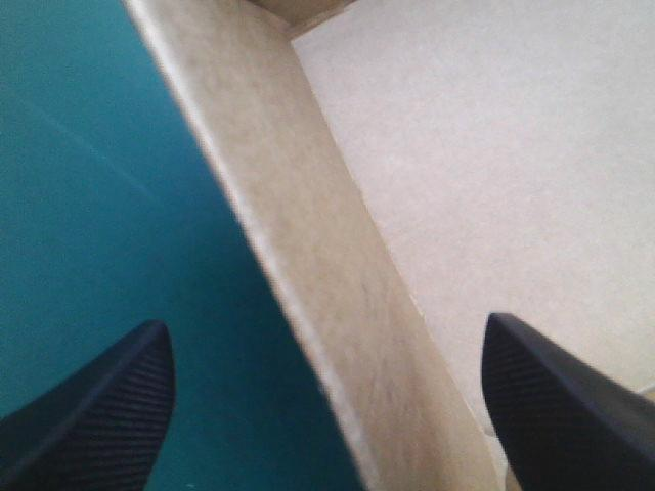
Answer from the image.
Of point (526, 214) and point (171, 355), the camera is farther from point (526, 214).
Going straight from point (549, 154) to point (171, 355) covers fifteen centimetres.
The distance from point (505, 202) to point (394, 120) is five centimetres.
